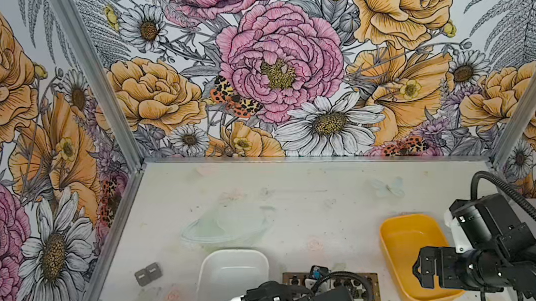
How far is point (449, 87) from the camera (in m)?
1.09
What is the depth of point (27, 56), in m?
0.79
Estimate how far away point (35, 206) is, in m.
0.81
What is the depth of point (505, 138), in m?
1.21
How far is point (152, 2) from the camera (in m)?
0.91
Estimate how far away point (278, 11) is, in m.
0.93
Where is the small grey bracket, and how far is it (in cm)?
(153, 271), 96.0 cm
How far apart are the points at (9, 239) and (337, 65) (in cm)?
85.2
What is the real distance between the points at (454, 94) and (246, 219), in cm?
70.4
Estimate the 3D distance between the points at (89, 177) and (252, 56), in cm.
54.9
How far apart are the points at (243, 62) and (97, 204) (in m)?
0.56
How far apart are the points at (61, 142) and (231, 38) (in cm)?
48.3
